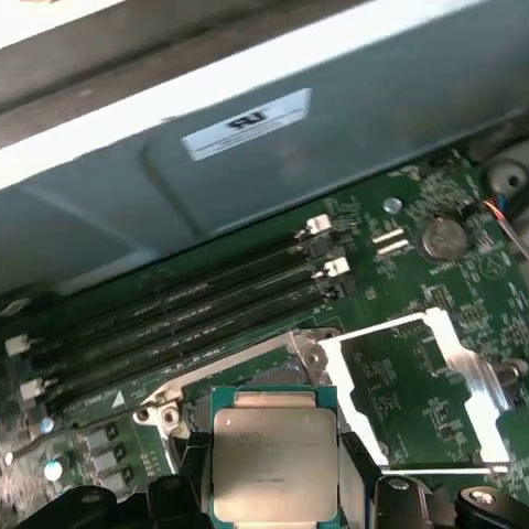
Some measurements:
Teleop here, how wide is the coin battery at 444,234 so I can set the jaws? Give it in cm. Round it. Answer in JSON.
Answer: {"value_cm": 2}
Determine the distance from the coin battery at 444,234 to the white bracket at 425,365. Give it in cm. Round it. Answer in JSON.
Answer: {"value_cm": 6}
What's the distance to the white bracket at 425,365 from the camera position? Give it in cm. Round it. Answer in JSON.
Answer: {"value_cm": 20}
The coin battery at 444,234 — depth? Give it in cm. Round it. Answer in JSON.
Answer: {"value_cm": 20}
